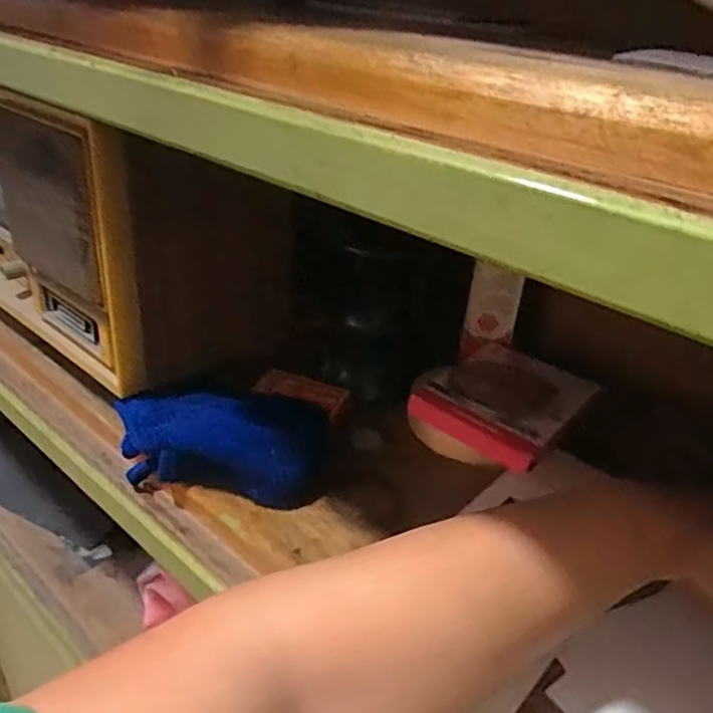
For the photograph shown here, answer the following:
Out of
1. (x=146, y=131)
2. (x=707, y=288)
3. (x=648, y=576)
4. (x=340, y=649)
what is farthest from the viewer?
(x=648, y=576)

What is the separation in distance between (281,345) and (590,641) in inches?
12.48

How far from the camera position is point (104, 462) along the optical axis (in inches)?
17.99

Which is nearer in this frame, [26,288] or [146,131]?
[146,131]

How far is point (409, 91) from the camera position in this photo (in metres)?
0.200

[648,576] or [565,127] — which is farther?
[648,576]

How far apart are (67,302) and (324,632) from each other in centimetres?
34.6

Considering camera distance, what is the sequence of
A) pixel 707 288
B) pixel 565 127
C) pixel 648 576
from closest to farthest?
pixel 707 288, pixel 565 127, pixel 648 576

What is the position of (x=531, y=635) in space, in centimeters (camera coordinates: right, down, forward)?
(7.3, 11.7, 25.9)

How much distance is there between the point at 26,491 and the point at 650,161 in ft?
2.955

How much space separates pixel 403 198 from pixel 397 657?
0.536 ft

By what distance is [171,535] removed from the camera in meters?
0.410

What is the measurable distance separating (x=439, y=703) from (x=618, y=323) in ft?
1.420

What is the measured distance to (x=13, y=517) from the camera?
2.663 feet

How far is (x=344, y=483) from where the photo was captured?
429mm

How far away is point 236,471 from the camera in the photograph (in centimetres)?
40.0

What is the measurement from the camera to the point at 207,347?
530 mm

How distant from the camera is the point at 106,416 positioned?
488 millimetres

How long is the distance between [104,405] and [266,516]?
17.9 centimetres

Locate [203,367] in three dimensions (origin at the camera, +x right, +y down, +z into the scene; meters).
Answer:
(-0.134, 0.009, 0.540)

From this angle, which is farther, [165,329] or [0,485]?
[0,485]

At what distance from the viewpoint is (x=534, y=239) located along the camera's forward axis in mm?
161

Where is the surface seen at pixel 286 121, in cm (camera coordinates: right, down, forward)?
(-2.4, -8.0, 21.0)
